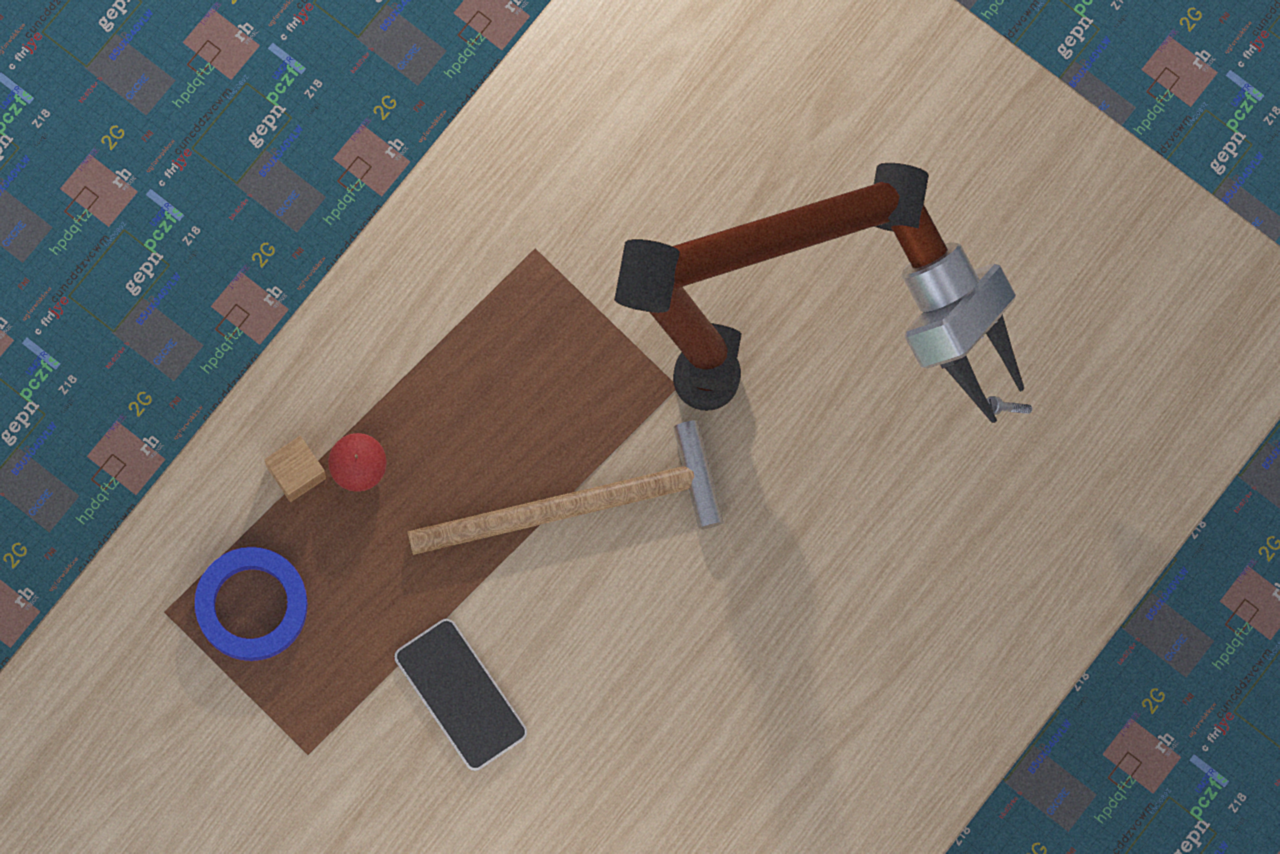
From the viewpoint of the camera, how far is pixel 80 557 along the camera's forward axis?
5270mm

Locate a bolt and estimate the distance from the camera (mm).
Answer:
(1007, 406), 4511 mm

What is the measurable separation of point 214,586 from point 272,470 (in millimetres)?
133

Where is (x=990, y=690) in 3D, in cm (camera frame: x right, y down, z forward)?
(36.1, 27.2, 460.5)

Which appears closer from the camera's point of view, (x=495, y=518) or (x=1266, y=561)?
(x=495, y=518)

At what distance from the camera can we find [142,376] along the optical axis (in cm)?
531.4

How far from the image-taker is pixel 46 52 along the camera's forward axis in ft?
17.668

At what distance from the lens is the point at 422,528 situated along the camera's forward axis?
459.8 centimetres

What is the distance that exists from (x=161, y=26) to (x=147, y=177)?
18.8 centimetres

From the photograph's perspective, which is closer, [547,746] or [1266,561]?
[547,746]

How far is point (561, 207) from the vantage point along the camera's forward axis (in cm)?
468.8

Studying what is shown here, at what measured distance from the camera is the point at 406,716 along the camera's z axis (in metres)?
4.582

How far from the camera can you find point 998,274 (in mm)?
4513

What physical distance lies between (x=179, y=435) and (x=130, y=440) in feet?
0.191

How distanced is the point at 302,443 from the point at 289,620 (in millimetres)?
182

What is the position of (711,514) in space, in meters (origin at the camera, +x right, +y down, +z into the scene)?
(0.074, 0.090, 4.603)

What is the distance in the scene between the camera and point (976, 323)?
14.635ft
